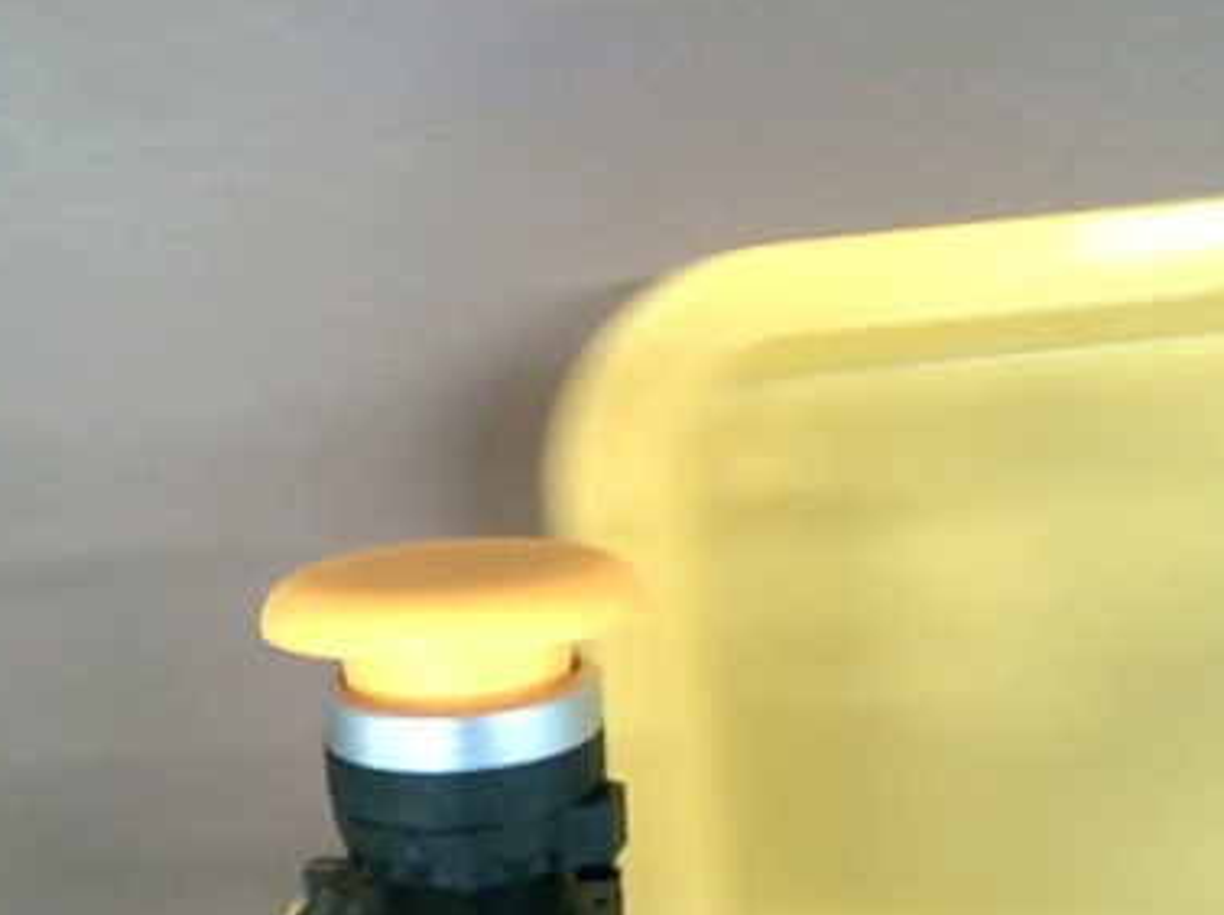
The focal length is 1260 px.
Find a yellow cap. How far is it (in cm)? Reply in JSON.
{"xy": [469, 624], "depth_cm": 12.1}
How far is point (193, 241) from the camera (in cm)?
21.8
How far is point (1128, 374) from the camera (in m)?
0.23
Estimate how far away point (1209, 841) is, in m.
0.26
